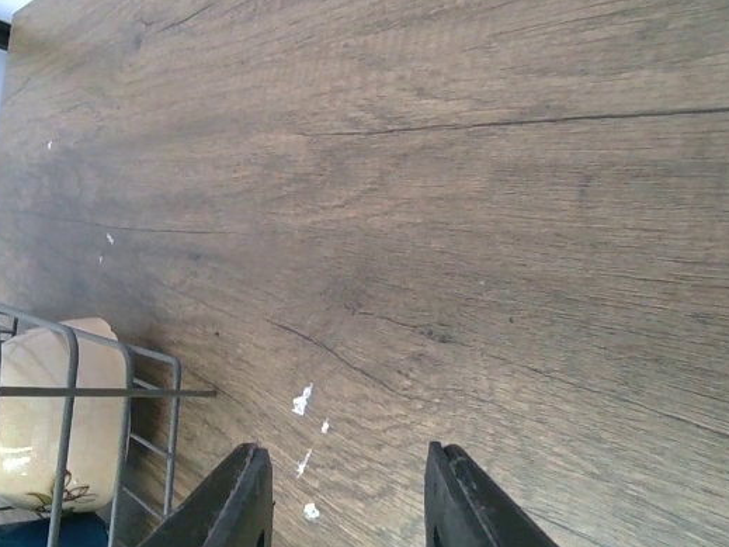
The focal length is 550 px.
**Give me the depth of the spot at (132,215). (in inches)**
About 14.5 inches from the camera.

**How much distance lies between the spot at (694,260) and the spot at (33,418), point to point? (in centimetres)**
roughly 29.9 centimetres

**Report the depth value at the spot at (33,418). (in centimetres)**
Somewhere near 27.4 centimetres.

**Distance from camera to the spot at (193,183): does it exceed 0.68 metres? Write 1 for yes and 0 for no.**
0

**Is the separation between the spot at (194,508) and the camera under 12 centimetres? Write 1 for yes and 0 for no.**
1

